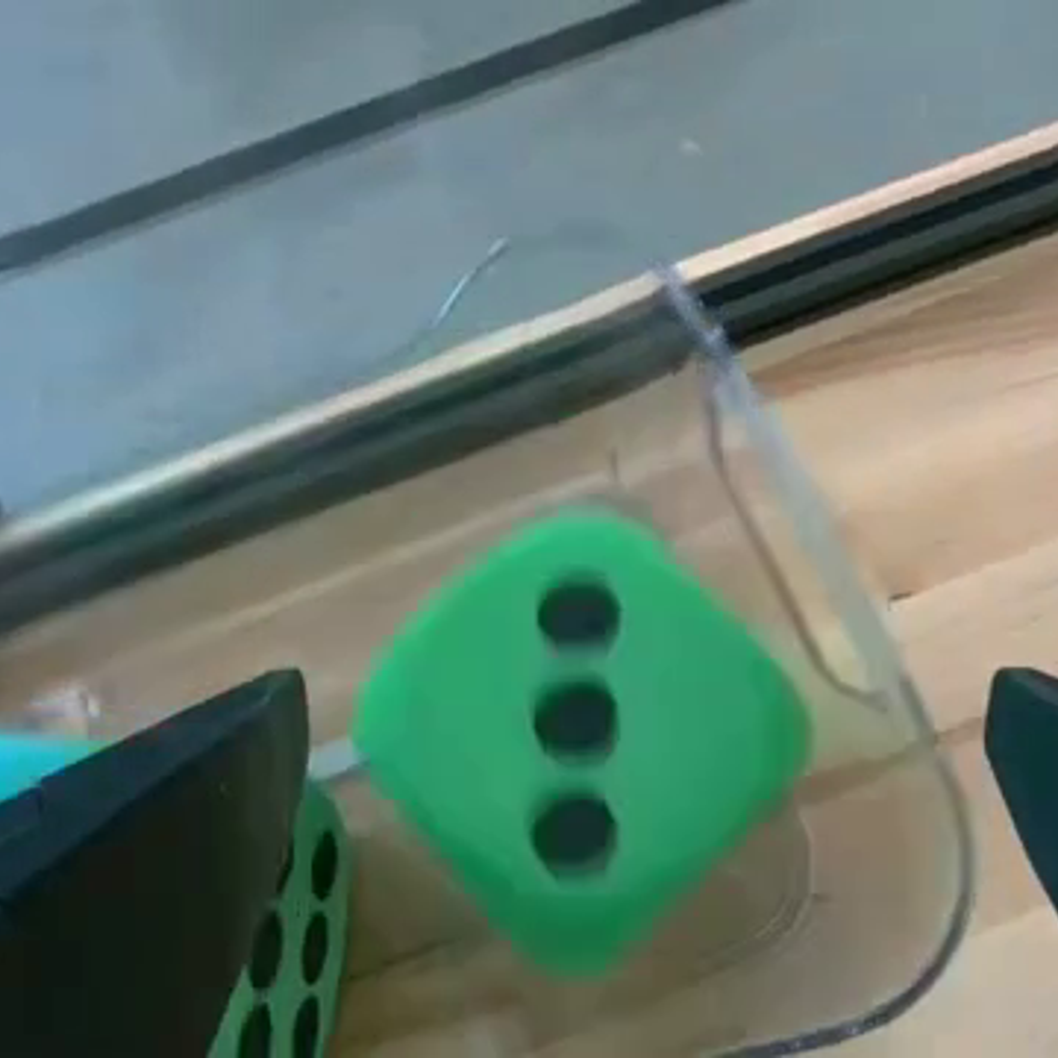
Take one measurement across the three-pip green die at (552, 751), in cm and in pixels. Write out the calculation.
True size: about 7.1 cm
Endpoints: (442, 856), (712, 599)
Size in the image = sqrt((712 - 442)^2 + (856 - 599)^2) = 373 px
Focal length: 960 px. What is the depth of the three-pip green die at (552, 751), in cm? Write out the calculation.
Depth = focal length * true size / size in the image = 960 * 7.1 / 373 = 18.3 cm
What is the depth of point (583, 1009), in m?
0.245
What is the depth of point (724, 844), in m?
0.173
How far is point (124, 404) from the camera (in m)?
1.359
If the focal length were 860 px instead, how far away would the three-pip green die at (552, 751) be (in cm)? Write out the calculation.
Depth = focal length * true size / size in the image = 860 * 7.1 / 373 = 16.4 cm
